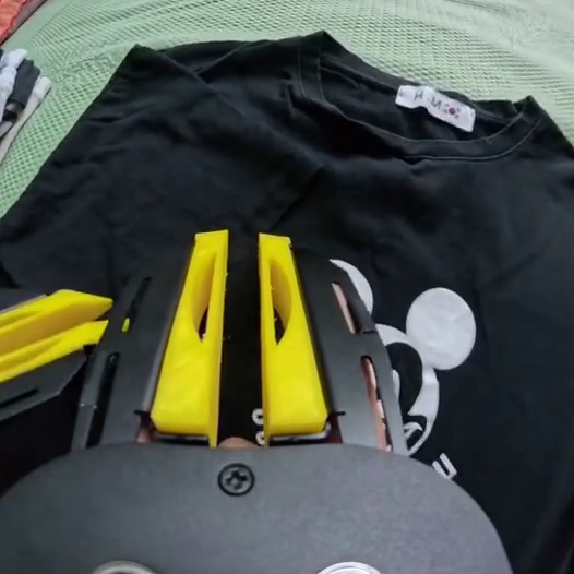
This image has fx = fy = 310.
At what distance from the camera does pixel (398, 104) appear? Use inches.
7.3 in or so.

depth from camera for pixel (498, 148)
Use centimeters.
18.1 cm from the camera.

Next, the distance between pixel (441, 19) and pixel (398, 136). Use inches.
About 8.0 in.

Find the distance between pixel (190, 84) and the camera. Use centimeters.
Looks like 18.6 cm.

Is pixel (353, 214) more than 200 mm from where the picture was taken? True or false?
False

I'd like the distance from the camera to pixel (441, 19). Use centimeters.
22.0 cm or so.

